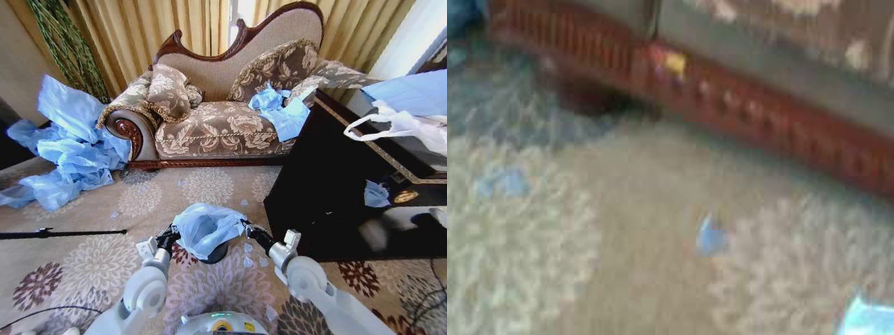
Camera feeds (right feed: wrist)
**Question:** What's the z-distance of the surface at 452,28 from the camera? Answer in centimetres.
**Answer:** Estimated at 111.9 centimetres.

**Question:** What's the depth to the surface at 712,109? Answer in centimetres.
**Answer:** The depth is 92.4 centimetres.

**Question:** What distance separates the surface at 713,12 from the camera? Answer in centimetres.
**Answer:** The depth is 79.6 centimetres.

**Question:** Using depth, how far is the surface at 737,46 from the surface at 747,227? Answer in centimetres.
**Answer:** Looks like 22.4 centimetres.

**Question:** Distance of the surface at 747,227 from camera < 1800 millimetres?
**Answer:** yep

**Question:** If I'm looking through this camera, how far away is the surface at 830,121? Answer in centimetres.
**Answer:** Depth: 87.3 centimetres.

